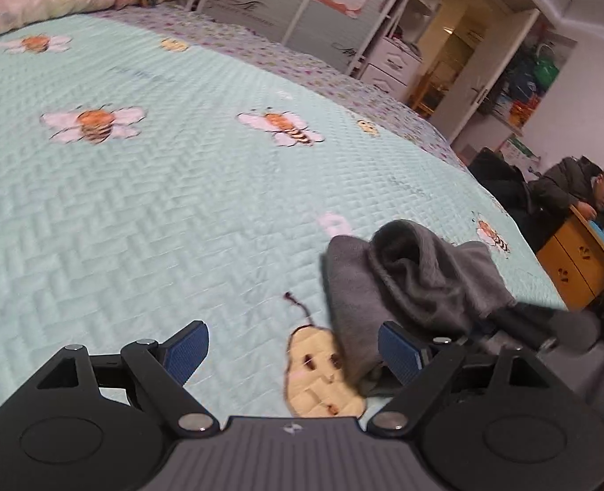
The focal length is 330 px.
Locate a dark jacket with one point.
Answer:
(582,193)

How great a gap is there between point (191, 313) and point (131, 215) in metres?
0.108

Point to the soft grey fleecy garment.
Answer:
(404, 281)

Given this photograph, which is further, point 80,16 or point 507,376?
point 80,16

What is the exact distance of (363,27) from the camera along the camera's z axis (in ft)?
6.655

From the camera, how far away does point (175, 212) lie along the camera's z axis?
0.942 feet

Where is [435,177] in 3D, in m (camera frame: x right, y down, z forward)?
(0.359, -0.181, 0.825)

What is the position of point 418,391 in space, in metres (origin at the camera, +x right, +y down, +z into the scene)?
(0.028, 0.035, 0.071)

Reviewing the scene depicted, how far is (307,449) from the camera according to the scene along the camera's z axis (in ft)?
0.174

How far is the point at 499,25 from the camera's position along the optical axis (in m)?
2.190

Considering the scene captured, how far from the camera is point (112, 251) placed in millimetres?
224

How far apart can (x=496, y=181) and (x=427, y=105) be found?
3093mm

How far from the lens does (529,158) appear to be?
1874 mm

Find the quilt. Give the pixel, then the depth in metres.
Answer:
[319, 375], 0.234 metres

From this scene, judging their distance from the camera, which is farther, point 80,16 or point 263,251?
point 80,16

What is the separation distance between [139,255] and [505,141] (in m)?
2.645

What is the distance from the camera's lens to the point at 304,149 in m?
0.533

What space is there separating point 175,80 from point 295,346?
1.705 ft

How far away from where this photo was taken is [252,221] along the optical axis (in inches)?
13.04

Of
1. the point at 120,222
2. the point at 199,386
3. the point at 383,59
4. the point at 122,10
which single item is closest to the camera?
the point at 199,386
